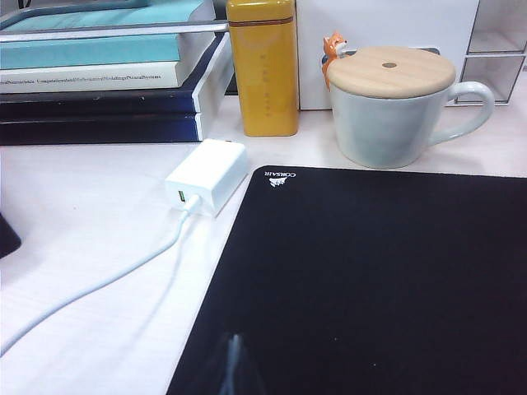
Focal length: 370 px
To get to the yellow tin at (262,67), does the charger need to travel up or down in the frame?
Up
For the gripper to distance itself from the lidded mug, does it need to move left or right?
Left
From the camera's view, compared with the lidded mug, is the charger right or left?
Left
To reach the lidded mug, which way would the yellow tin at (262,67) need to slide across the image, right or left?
Right
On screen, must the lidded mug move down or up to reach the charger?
Down
